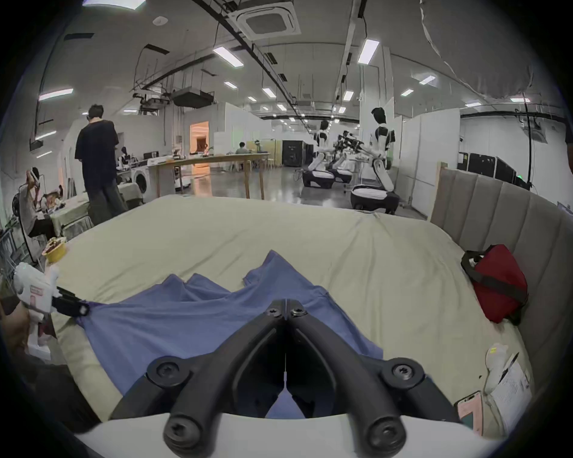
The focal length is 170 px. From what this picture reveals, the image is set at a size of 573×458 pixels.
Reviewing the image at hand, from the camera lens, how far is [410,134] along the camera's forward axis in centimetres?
244.2

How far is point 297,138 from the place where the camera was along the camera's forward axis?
23.613 feet

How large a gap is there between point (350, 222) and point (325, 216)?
131mm

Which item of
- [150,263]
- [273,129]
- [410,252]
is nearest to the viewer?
[150,263]

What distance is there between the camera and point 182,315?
10.46 inches

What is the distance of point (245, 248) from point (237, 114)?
7.983 metres

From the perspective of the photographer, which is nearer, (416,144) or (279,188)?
(416,144)

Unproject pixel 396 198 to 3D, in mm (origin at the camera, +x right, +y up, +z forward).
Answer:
(1503, 419, 2020)

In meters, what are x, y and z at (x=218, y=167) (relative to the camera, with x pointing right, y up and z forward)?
(-2.957, 2.667, 6.777)

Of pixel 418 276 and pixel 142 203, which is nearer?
pixel 418 276

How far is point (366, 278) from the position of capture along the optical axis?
407 millimetres

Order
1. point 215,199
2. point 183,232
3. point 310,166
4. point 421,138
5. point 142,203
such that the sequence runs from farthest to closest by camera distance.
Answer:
point 310,166, point 421,138, point 142,203, point 215,199, point 183,232

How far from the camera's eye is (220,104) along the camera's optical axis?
18.096ft

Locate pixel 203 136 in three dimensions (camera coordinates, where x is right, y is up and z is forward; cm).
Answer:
(-364.6, 408.4, 630.5)

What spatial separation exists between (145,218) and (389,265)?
1162mm

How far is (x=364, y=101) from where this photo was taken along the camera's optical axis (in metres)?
4.167

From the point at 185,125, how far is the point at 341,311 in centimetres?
889.3

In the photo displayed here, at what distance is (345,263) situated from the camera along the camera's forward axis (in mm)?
468

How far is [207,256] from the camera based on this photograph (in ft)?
1.558

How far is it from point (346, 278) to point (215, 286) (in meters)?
0.319

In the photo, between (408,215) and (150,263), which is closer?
(150,263)

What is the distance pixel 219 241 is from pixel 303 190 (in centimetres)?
318.9

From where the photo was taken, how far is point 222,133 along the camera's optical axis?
1840 millimetres
